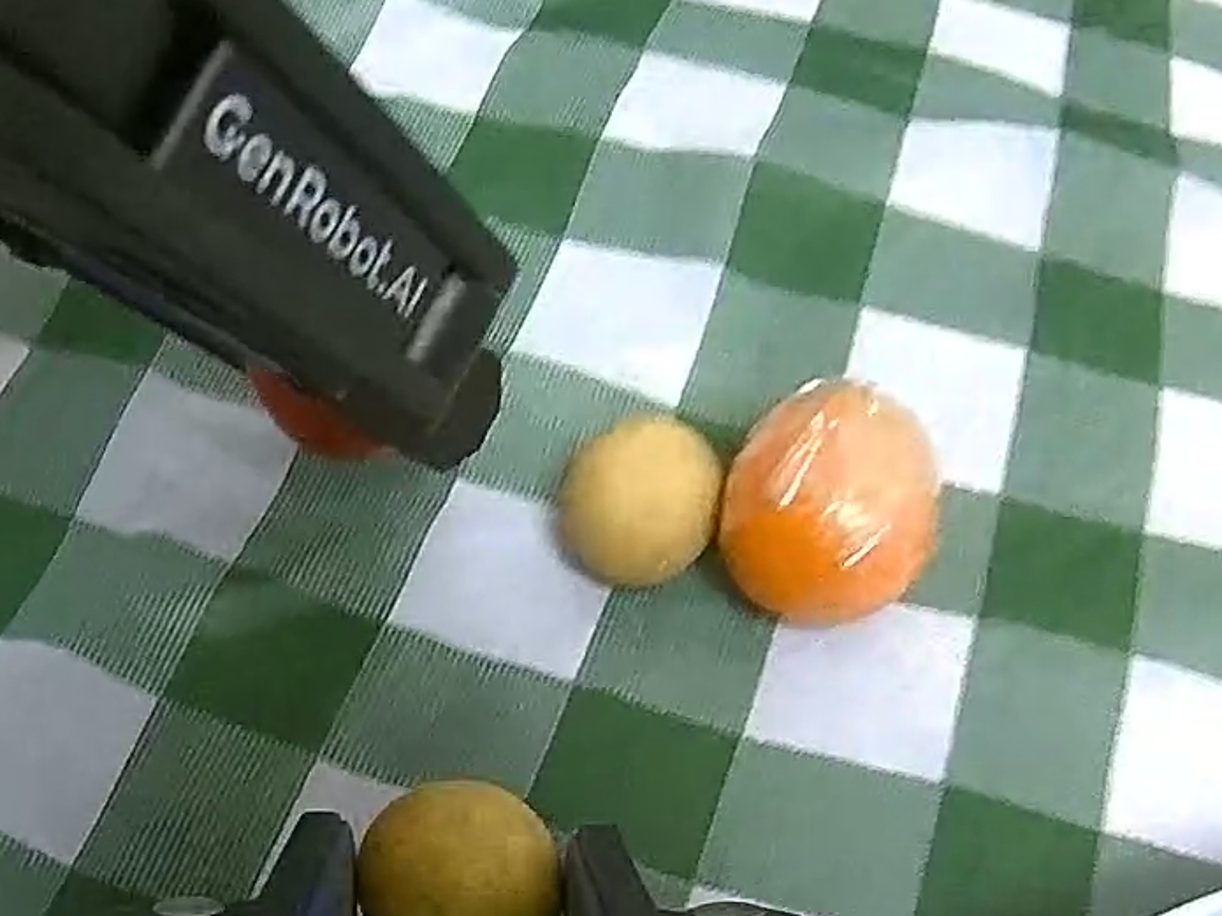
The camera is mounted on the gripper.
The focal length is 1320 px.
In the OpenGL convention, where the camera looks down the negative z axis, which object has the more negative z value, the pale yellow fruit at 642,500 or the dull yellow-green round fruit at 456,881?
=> the pale yellow fruit
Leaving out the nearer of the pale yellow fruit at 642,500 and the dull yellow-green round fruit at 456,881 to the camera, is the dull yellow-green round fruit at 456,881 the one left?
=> no
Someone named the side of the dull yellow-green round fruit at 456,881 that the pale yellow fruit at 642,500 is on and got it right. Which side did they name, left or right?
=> right
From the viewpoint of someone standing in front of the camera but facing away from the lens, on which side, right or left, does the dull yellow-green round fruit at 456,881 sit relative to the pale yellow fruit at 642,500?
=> left
